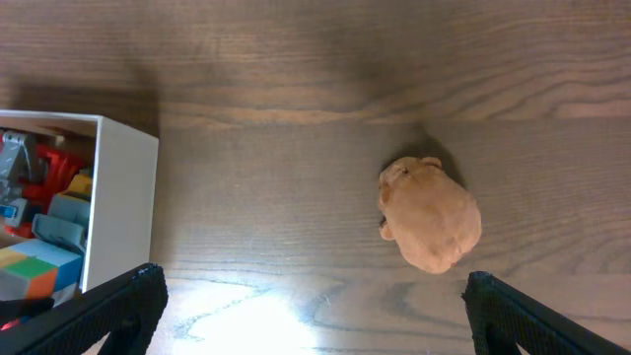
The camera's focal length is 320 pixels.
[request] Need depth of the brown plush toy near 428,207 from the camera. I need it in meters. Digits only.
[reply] 0.283
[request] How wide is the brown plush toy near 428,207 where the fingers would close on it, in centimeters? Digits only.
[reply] 10.6
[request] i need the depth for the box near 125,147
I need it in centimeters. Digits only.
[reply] 29.9
